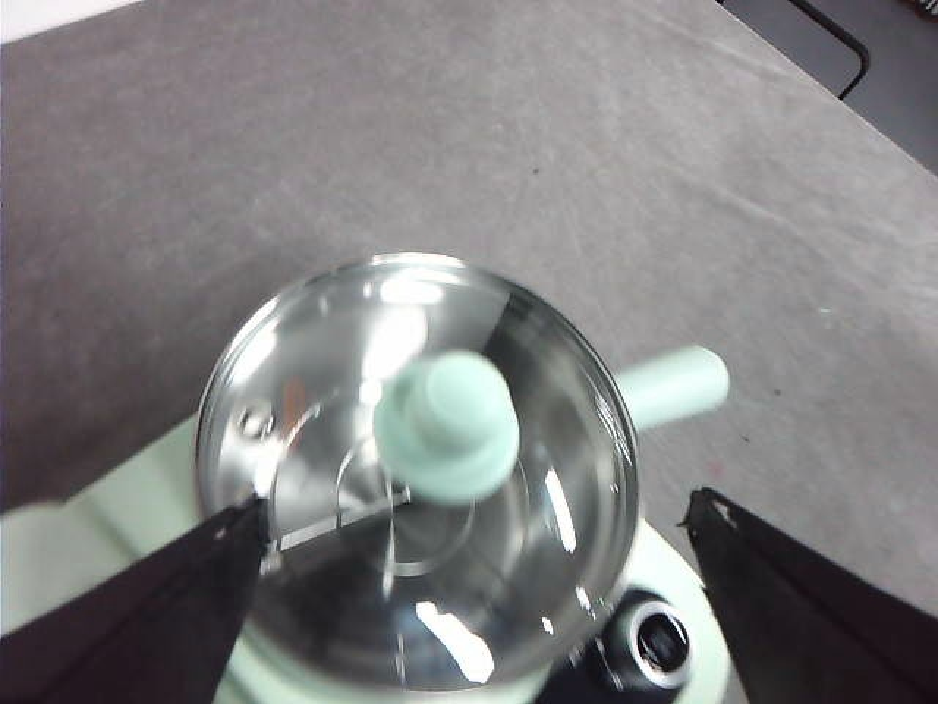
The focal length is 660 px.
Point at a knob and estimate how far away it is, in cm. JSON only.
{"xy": [443, 426], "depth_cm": 19.9}
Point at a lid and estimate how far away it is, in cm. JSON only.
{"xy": [418, 470], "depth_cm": 20.9}
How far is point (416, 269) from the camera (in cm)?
26.9
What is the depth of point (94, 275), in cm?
38.4
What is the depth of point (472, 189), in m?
0.498
